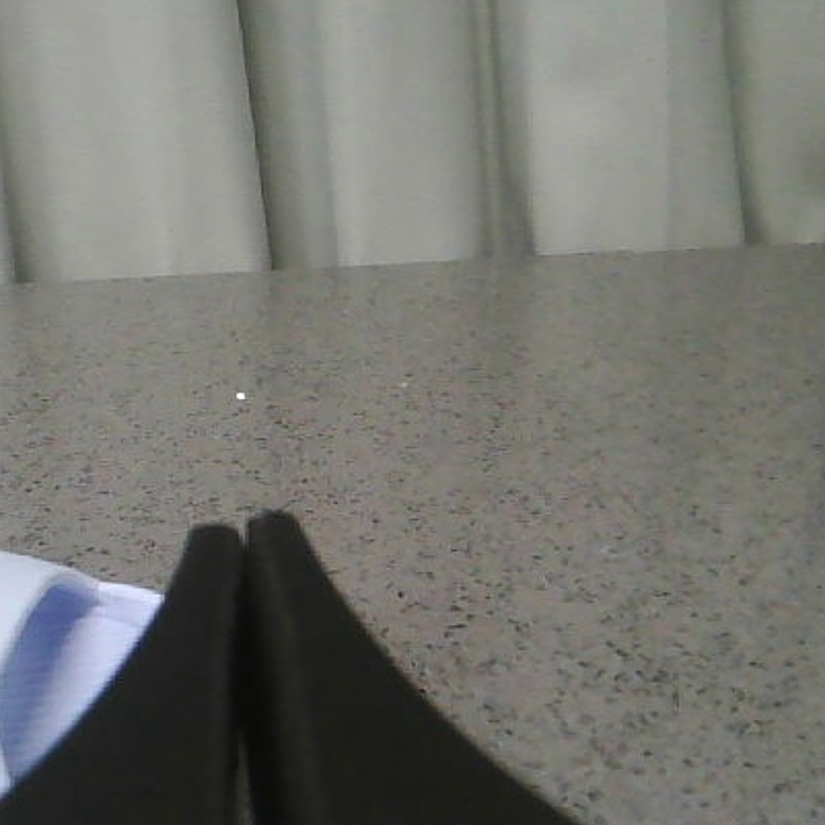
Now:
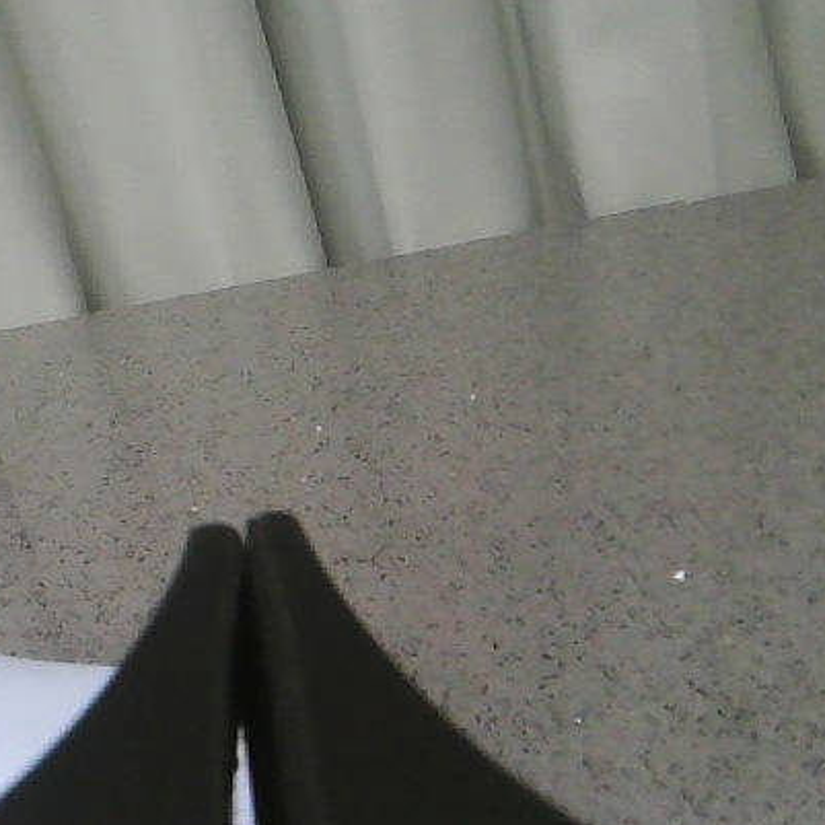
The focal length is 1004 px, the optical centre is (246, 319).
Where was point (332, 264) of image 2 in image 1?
[276, 267]
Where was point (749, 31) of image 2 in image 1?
[715, 91]
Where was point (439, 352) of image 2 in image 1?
[374, 346]
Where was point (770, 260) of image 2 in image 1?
[715, 303]
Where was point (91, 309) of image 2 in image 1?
[19, 280]
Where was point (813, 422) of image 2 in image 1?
[752, 433]
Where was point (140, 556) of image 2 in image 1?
[27, 488]
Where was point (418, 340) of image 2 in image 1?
[355, 335]
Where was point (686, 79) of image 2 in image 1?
[648, 128]
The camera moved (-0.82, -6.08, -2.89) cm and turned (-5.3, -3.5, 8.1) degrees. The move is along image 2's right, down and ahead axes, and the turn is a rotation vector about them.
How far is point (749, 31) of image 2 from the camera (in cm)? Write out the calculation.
Same point in image 1: (715, 91)
Lens distortion: small
With the camera's turn undone = (715, 91) rotated by (5.3, 3.5, -8.1) degrees = (761, -91)
Disparity in y = -91 - 31 = -122 px
Pixels from centre = -91 - 319 = -410 px
Depth = (focal length × move down - pixels from centre × move ahead) / disparity = (1004 × (-6.08) - (-410) × (-2.89)) / (-122) = (-6104.32 - 1184.9) / (-122) = -7289.22 / (-122) = 59.7 cm
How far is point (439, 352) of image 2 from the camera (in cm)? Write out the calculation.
Same point in image 1: (374, 346)
Lens distortion: small
With the camera's turn undone = (374, 346) rotated by (5.3, 3.5, -8.1) degrees = (433, 230)
Disparity in y = 230 - 352 = -122 px
Pixels from centre = 230 - 319 = -89 px
Depth = (focal length × move down - pixels from centre × move ahead) / disparity = (1004 × (-6.08) - (-89) × (-2.89)) / (-122) = (-6104.32 - 257.21) / (-122) = -6361.53 / (-122) = 52.1 cm
